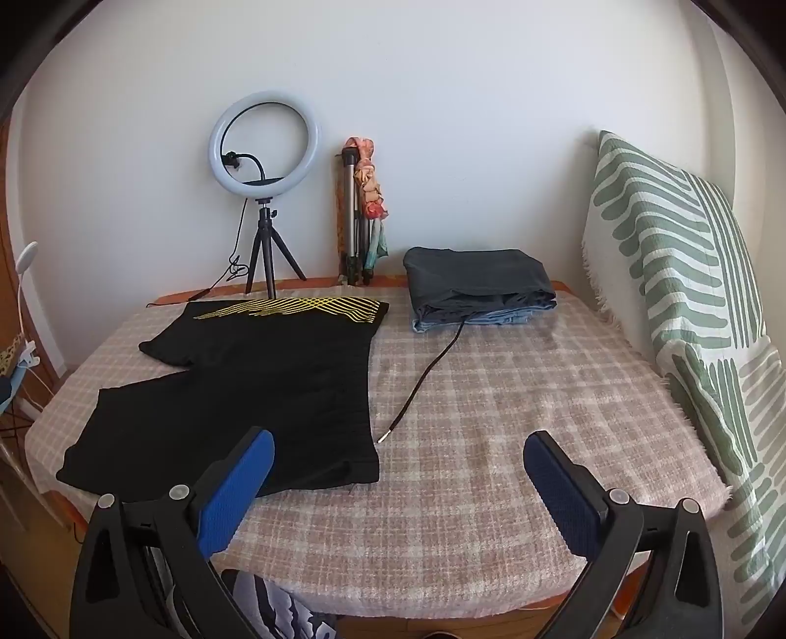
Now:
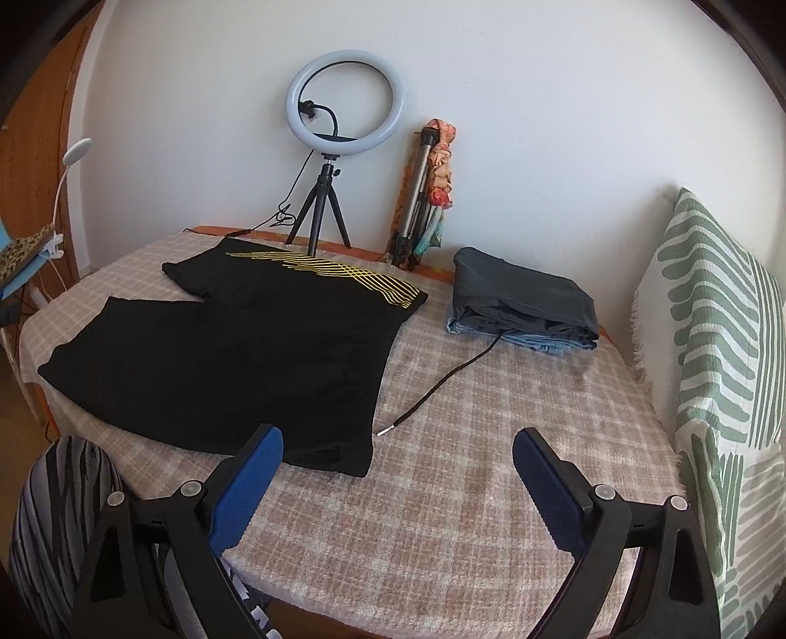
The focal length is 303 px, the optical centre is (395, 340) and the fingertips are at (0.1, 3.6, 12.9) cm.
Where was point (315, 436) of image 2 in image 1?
[322, 458]
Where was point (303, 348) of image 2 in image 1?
[290, 385]
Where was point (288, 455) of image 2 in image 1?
[306, 482]
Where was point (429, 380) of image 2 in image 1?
[410, 381]
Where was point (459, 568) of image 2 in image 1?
[484, 535]
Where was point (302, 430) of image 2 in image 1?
[308, 455]
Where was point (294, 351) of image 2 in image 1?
[283, 390]
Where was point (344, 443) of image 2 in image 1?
[350, 458]
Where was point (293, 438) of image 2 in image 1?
[302, 464]
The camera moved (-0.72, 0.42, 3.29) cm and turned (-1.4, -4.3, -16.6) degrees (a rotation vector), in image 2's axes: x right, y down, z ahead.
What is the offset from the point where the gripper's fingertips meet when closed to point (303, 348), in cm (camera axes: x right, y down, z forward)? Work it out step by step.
Match in image 1: (290, 385)
Lens distortion: small
Corrected for the turn = (290, 385) rotated by (1.4, 4.3, 16.6) degrees = (308, 349)
Disparity in x = 308 - 303 = 5 px, too small to triangulate
Depth by eye ~ 35.2 cm
Right of the camera ~ -11.0 cm
Down from the camera ~ 1.0 cm
From the fingertips = (right, down, depth) - fingertips = (-11.0, 1.0, 35.2) - (0.1, 3.6, 12.9) = (-11.1, -2.6, 22.3) cm
Between the fingers? no
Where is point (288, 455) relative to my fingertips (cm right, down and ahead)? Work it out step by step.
Match in image 1: (306, 482)
Lens distortion: too large to triangulate
Depth by eye ~ 22.4 cm
Right of the camera ~ -8.8 cm
Down from the camera ~ 9.4 cm
From the fingertips = (right, down, depth) - fingertips = (-8.8, 9.4, 22.4) - (0.1, 3.6, 12.9) = (-8.9, 5.8, 9.5) cm
Between the fingers? no
